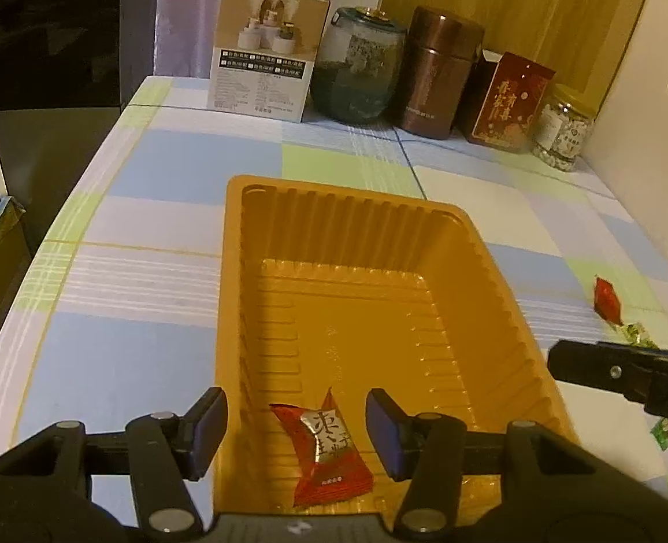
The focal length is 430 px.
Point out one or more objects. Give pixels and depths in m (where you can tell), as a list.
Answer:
- red wrapped candy (323, 455): 0.222 m
- glass jar (356, 70)
- small jar (561, 128): 0.660 m
- orange plastic tray (344, 186)
- red box (507, 102): 0.620 m
- white box (264, 47): 0.492 m

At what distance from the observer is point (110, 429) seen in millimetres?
224

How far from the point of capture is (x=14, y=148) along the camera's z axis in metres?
0.701

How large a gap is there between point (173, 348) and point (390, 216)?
0.677 ft

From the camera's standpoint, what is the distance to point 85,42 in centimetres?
59.4

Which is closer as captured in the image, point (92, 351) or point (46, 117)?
point (92, 351)

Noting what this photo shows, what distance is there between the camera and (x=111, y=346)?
26.6 centimetres

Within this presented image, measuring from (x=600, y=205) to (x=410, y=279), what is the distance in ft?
1.630

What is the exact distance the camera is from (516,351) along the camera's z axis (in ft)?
0.929

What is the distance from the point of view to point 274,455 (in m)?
0.241

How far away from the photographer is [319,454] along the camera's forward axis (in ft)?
0.723

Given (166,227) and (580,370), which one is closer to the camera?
(580,370)

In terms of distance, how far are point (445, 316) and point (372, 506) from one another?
180 millimetres

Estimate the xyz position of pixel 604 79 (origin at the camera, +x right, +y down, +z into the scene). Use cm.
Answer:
(55.7, -39.2, 68.8)

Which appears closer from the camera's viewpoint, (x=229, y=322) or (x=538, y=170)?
(x=229, y=322)

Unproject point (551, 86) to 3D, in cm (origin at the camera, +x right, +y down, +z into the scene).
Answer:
(39.9, -33.5, 66.0)

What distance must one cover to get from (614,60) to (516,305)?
2.354 feet

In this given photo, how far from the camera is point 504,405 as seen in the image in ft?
0.914
